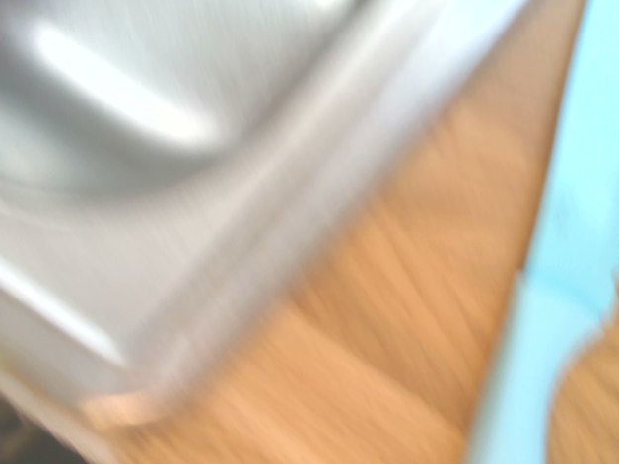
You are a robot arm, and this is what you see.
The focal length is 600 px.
Of the point at column 458, row 24 and the point at column 232, row 447, which has the smaller depth? Reply in plain English.

Of the point at column 458, row 24 and the point at column 232, row 447, the shallower in depth is the point at column 458, row 24.

The point at column 296, row 310 — depth, in inches? Roughly is fine. Reply in plain English.

From the viewpoint of this photo, the point at column 296, row 310 is 9 inches away.

Estimate how far from the lens the point at column 295, row 336 is. Measure in inches. Roughly is fine. Reply in plain English.

The camera depth at the point at column 295, row 336 is 9 inches.

What's the distance between the point at column 554, row 294 and the point at column 295, row 336, in inches? Roughly is fine. Reply in plain English.

The straight-line distance between the point at column 554, row 294 and the point at column 295, row 336 is 4 inches.

How far away does the point at column 554, row 294 sit from the point where this was shot, in inches? Roughly is fine. Reply in plain English.

The estimated depth of the point at column 554, row 294 from the camera is 9 inches.

How far is the point at column 309, row 376 from the point at column 296, row 310, in inches? Roughly is fine. Reply in plain English.

In the real scene, the point at column 309, row 376 and the point at column 296, row 310 are separated by 1 inch, point to point.

